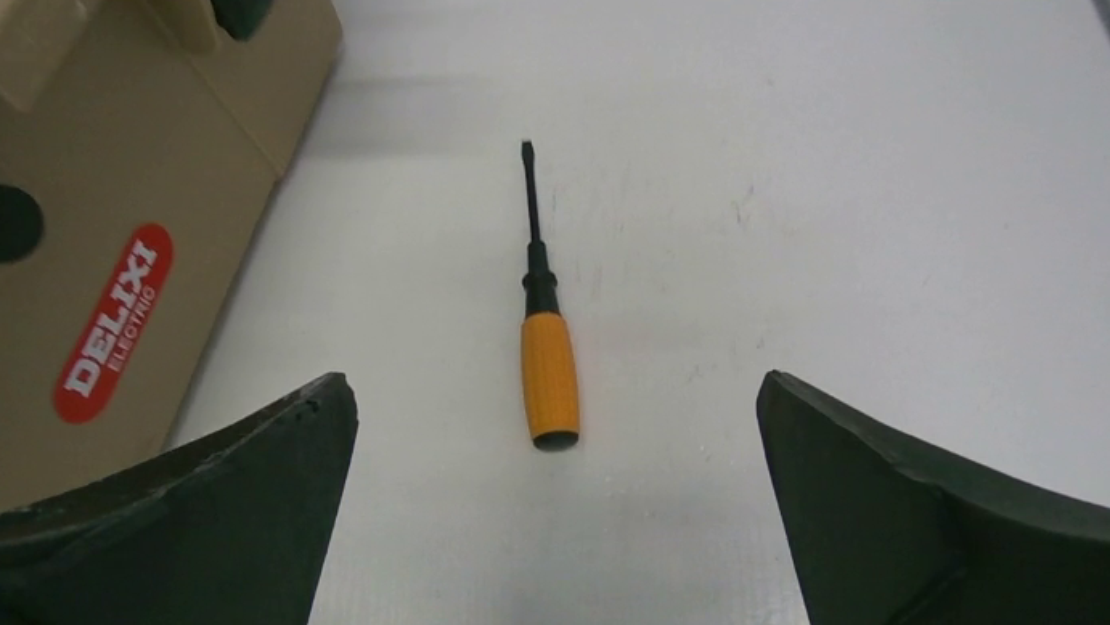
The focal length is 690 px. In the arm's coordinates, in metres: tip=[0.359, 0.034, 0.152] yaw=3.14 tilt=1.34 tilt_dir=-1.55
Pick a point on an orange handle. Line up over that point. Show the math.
Orange handle: pixel (546, 346)
Going straight down, the gripper lands at: (608, 500)
Offset right in the picture ≈ -0.022 m
Offset up in the picture ≈ 0.059 m
Picture right, in the arm's axes = (cos(yaw), sin(yaw)) = (cos(3.14), sin(3.14)) = (-1.000, 0.002)
Picture up, in the arm's axes = (-sin(yaw), cos(yaw)) = (-0.002, -1.000)
Move = offset right × picture right + offset up × picture up = -0.022 × (-1.000, 0.002) + 0.059 × (-0.002, -1.000) = (0.022, -0.059) m
Target = tip + move = (0.359, 0.034) + (0.022, -0.059) = (0.381, -0.025) m
Distance to move = √(0.022² + (-0.059)²) = 0.063 m
Lined up already (within 0.02 m)? 0.063 ≥ 0.02, so no
